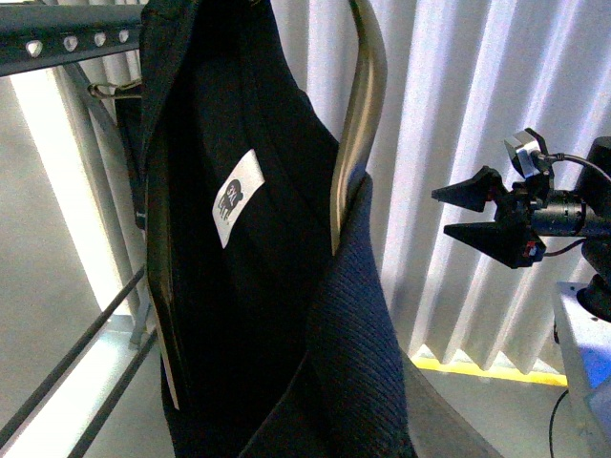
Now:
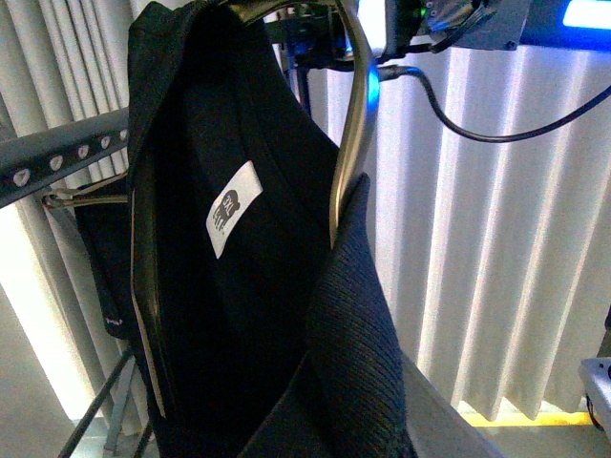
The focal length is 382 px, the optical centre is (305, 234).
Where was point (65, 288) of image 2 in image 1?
[102, 186]
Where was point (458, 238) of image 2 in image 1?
hidden
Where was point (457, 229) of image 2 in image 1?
hidden
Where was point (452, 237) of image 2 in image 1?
hidden
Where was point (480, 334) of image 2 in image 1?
[486, 284]
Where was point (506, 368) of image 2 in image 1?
[507, 322]
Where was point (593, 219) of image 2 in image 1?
out of view
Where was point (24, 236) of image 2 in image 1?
[69, 131]
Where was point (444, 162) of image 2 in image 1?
[475, 102]
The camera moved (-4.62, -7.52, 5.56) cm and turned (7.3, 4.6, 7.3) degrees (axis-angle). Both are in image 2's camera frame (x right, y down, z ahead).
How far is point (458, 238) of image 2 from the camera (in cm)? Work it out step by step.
Same point in image 1: hidden, so can't triangulate
Depth ≈ 117.8 cm
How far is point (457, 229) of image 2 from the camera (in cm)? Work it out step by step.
Same point in image 1: hidden, so can't triangulate
Depth ≈ 116.3 cm
